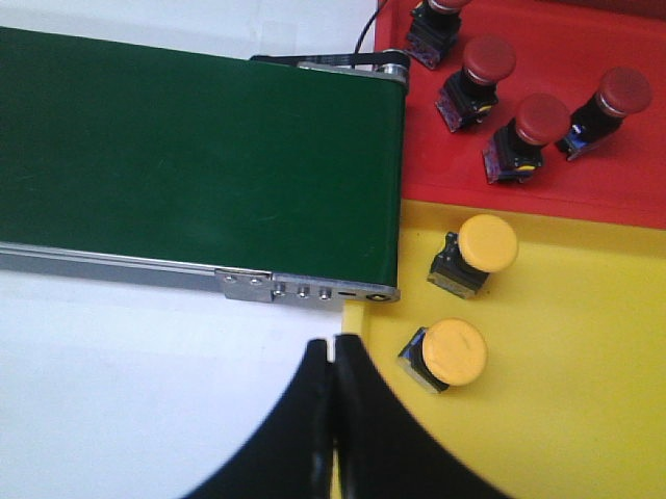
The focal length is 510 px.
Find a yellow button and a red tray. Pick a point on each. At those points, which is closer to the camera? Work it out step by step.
Yellow button: at (454, 347), depth ≈ 29.7 cm
Red tray: at (565, 44), depth ≈ 47.5 cm
Compare the depths: 29.7 < 47.5
Answer: yellow button
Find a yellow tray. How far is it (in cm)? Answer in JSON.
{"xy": [560, 420], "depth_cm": 36.0}
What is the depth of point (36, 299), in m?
0.358
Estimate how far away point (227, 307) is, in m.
0.370
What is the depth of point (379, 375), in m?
0.094
